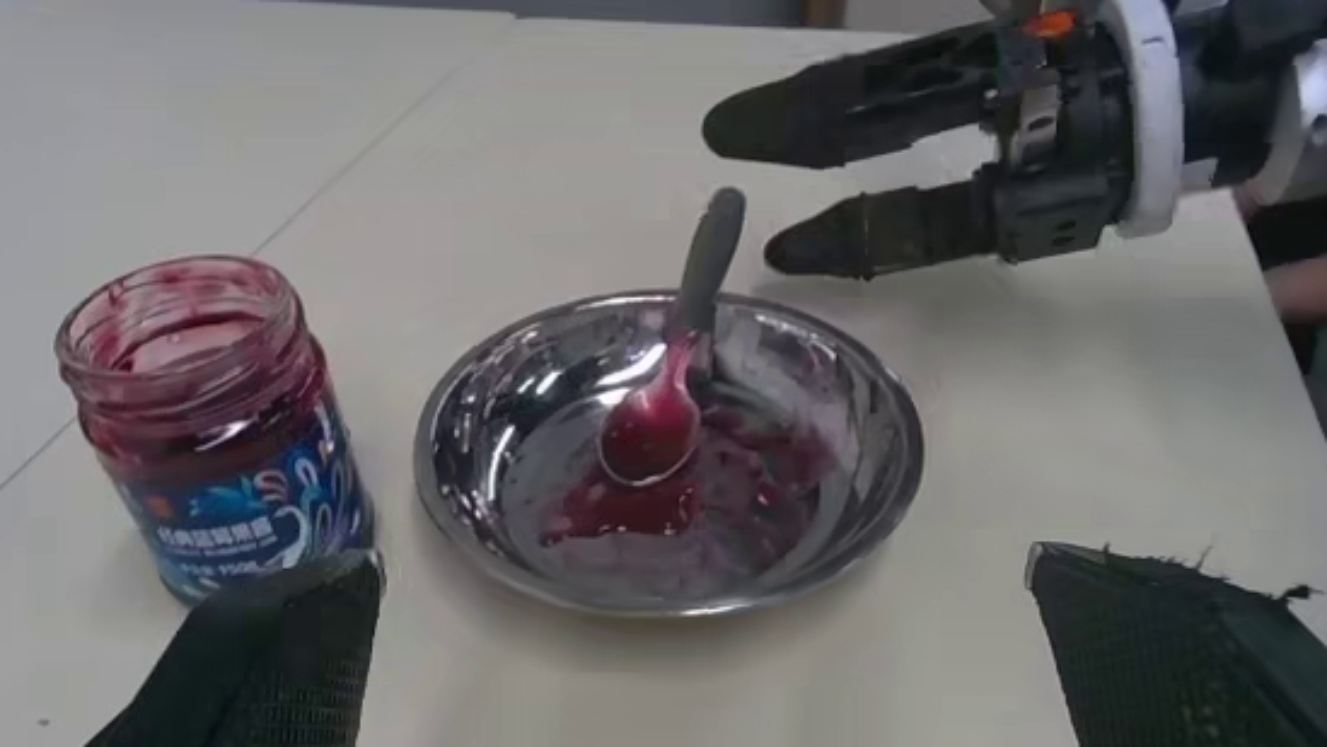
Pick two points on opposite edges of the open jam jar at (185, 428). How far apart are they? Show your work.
Physical size ≈ 5.1 cm
Edge pixels: (98, 456), (329, 384)
Size in the image = √((329 − 98)² + (456 − 384)²) = 242 px
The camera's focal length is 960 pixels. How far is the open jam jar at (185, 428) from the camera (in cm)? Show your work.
Distance = focal length × physical size ÷ size in the image = 960 × 5.1 ÷ 242 = 20.2 cm
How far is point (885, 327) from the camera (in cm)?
32.7
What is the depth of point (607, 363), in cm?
30.1
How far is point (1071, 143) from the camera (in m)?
0.25
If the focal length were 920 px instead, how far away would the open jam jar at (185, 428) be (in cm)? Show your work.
Distance = focal length × physical size ÷ size in the image = 920 × 5.1 ÷ 242 = 19.4 cm
